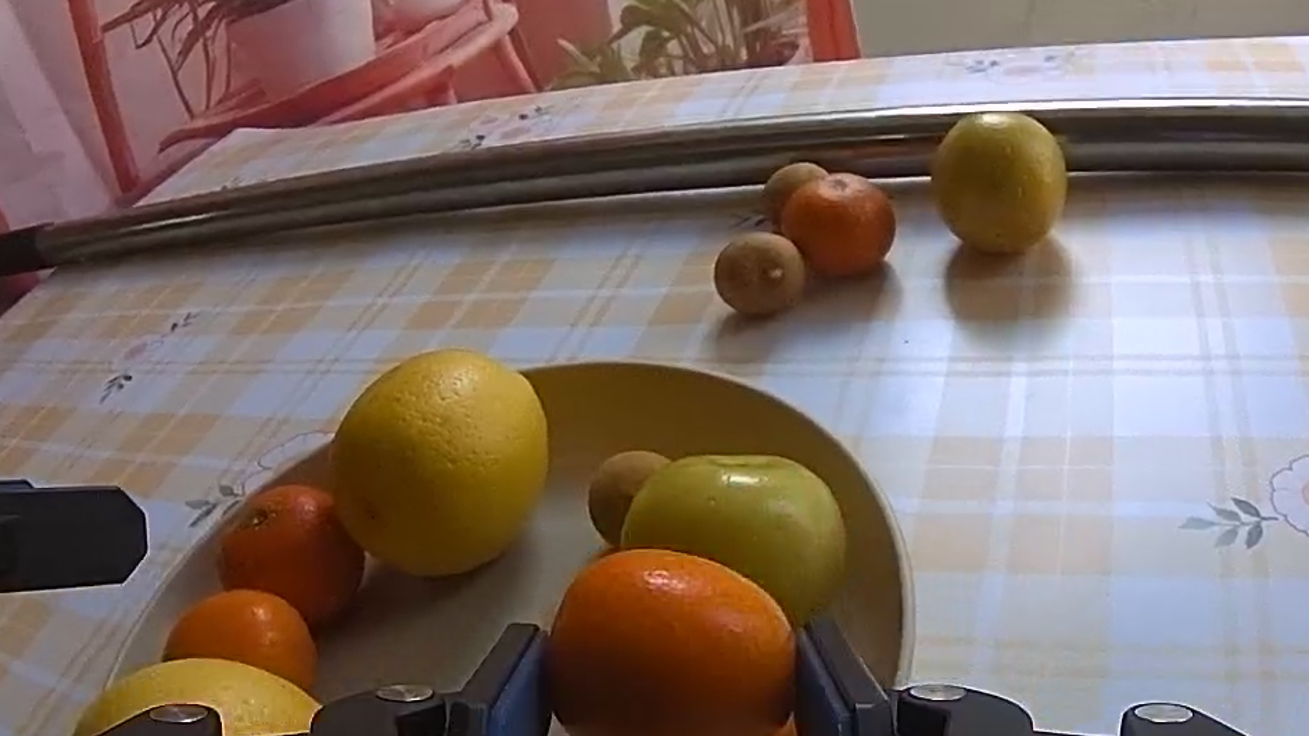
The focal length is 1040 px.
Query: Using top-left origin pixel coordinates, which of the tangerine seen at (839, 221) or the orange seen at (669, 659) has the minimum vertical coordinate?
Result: The tangerine.
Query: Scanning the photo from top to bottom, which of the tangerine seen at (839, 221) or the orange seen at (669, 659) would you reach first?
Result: The tangerine.
